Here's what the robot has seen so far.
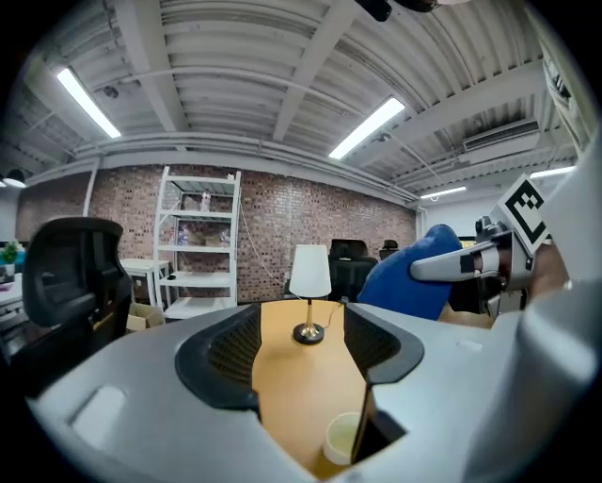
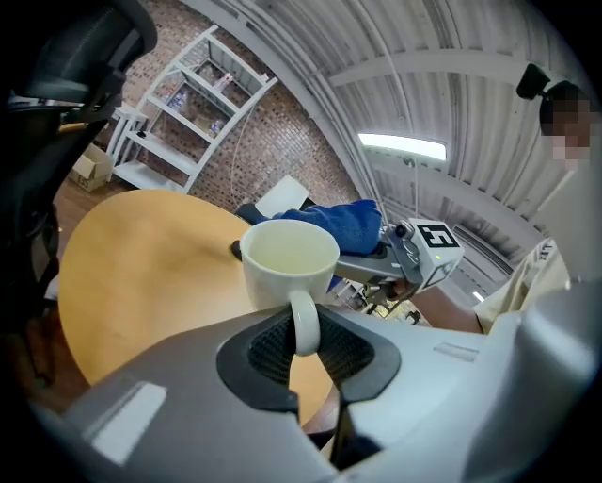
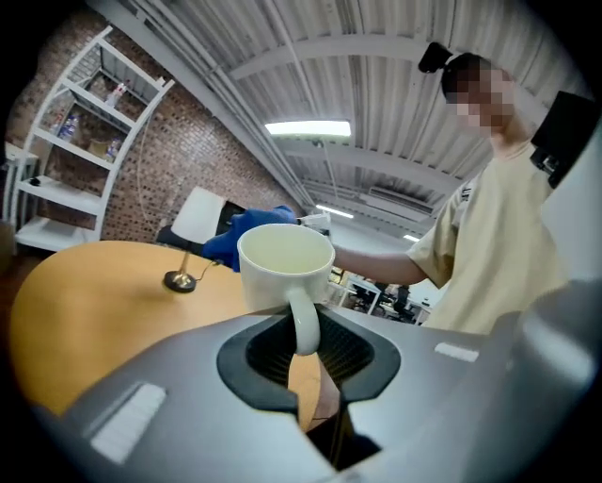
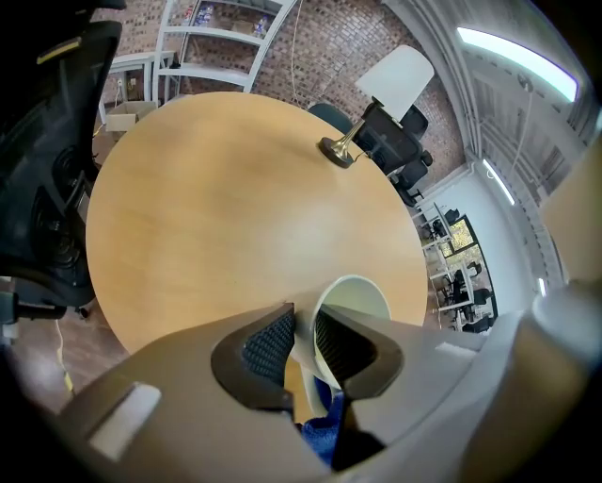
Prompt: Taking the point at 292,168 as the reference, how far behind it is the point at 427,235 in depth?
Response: Approx. 3.20 m.

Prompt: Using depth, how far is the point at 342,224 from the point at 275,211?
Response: Approx. 0.14 m.

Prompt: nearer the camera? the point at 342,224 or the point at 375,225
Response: The point at 342,224.

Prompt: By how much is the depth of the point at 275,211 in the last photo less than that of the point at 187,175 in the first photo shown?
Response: 1.66 m.

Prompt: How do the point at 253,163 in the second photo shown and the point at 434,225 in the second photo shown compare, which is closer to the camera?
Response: The point at 434,225 in the second photo shown.

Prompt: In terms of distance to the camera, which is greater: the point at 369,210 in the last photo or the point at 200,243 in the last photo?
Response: The point at 369,210 in the last photo.

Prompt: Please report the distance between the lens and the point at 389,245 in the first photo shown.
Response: Approx. 2.62 m.

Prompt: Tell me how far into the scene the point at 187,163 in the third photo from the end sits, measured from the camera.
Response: Approx. 1.33 m.

